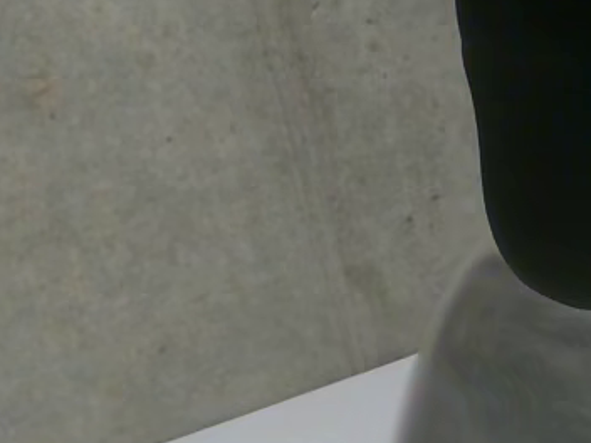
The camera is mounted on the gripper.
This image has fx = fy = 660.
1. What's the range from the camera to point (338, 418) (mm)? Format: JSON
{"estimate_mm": 715}
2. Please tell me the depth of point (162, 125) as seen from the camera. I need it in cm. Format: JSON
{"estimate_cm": 68.4}
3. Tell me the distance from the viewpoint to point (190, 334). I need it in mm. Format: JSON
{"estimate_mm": 726}
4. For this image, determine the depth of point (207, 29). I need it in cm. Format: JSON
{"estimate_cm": 68.0}
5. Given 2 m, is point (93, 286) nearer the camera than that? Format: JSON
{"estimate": true}
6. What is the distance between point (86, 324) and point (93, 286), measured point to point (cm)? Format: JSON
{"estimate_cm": 4.3}
